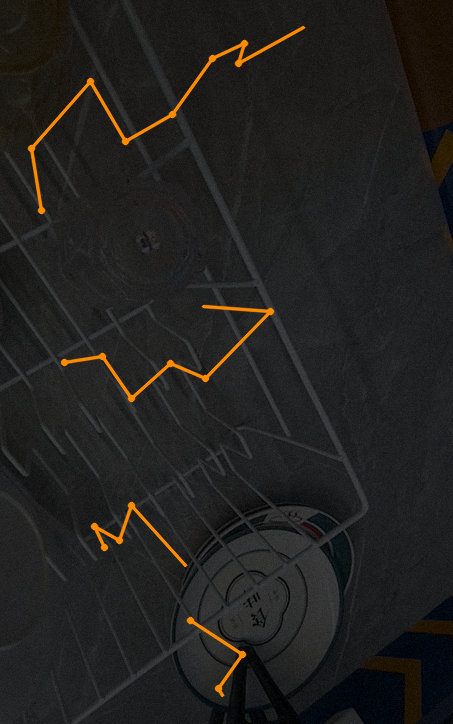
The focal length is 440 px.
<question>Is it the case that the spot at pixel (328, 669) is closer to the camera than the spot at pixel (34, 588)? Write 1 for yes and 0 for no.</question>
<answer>0</answer>
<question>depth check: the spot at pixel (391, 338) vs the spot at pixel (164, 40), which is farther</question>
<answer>the spot at pixel (391, 338)</answer>
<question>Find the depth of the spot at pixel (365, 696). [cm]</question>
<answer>58.6 cm</answer>
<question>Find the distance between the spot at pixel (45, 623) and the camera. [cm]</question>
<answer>26.9 cm</answer>
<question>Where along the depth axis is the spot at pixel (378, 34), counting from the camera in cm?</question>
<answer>40.0 cm</answer>
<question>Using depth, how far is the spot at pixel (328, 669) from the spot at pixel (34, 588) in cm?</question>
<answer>42.1 cm</answer>
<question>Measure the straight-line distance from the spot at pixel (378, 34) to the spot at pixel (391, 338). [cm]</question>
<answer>26.5 cm</answer>
